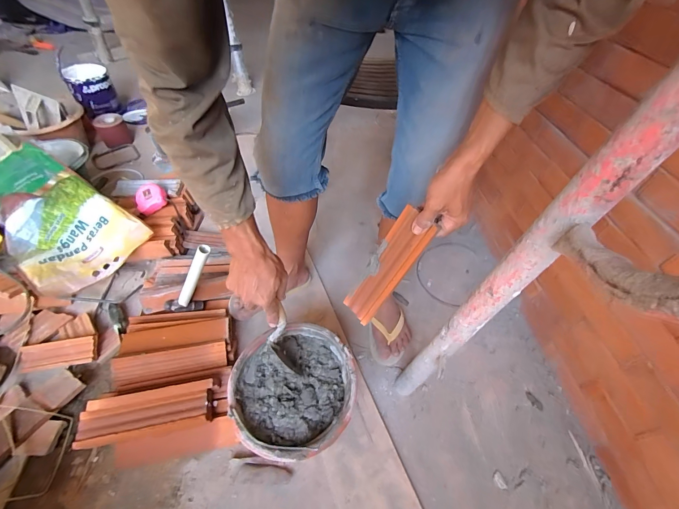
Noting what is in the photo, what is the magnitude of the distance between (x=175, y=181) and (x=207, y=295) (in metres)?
0.42

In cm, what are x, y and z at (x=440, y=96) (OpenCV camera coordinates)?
(15.7, -24.6, 46.8)

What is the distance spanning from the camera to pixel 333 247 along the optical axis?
103.1cm

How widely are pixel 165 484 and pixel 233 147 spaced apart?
656mm

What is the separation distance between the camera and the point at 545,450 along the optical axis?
0.67 meters

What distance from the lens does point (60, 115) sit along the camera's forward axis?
1.07 m

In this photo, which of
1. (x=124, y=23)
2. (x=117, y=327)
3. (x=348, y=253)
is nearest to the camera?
(x=124, y=23)

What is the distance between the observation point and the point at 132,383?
0.65 meters

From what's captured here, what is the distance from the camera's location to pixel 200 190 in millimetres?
392

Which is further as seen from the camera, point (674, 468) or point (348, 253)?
point (348, 253)

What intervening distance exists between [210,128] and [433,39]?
0.33m

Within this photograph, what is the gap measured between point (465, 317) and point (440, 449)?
0.40 m

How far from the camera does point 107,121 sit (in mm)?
1214

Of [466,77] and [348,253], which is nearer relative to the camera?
[466,77]

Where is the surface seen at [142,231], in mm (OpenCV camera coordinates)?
(-538, -63, 820)

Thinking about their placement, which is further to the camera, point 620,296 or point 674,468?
point 674,468

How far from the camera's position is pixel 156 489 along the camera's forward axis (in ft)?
1.92

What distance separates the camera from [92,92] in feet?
4.32

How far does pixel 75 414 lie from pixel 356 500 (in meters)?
0.60

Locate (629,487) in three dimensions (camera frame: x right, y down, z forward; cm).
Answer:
(58.8, 47.2, 61.0)

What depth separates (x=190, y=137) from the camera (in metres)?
0.33

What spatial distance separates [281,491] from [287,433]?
5.67 inches

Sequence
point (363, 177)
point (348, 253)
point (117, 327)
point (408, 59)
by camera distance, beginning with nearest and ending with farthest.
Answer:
1. point (408, 59)
2. point (117, 327)
3. point (348, 253)
4. point (363, 177)
